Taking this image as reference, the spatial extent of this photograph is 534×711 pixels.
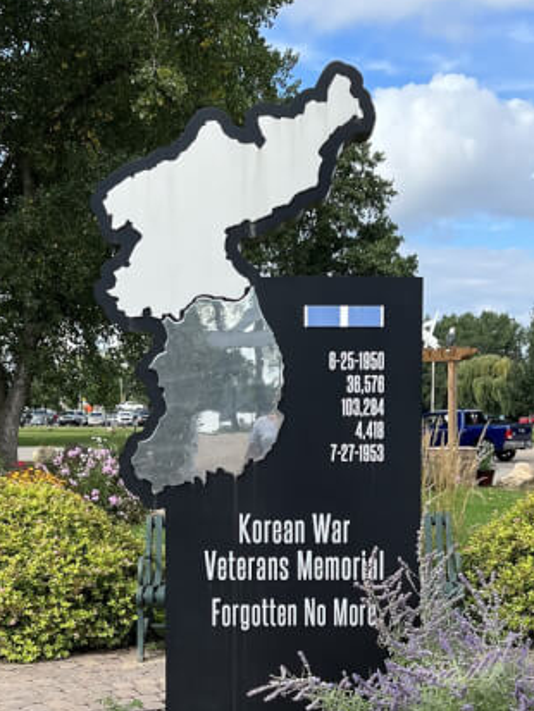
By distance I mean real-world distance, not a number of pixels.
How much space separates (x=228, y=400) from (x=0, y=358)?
15.9 m

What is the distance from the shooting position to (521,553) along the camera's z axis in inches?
252

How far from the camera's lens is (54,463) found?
987cm

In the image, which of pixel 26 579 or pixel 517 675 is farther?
pixel 26 579

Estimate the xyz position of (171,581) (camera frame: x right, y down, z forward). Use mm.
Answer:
(-402, 953, 4347)

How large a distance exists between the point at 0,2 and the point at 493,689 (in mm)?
17501

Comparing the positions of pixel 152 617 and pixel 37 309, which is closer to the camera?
pixel 152 617

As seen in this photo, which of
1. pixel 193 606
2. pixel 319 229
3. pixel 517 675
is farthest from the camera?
pixel 319 229

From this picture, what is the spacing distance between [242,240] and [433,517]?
2.49 meters

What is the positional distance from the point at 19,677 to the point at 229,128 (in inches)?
129

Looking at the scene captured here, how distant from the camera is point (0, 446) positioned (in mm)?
18956

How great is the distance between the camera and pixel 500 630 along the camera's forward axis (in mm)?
4043

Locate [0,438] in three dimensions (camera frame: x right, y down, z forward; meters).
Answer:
(-4.78, 1.53, 19.02)

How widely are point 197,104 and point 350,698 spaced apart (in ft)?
49.6

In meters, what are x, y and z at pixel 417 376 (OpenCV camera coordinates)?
(0.64, 0.09, 4.42)

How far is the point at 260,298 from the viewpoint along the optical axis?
448 cm

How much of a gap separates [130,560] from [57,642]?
0.66 metres

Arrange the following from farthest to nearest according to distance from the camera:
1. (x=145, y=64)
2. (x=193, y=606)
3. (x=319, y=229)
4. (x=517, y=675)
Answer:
(x=319, y=229) > (x=145, y=64) > (x=193, y=606) > (x=517, y=675)

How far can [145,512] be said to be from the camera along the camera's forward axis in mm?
7655

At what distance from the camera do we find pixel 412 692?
3.79 meters

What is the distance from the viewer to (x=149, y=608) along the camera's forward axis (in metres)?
6.36

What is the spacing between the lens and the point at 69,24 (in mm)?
18713

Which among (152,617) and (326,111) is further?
(152,617)
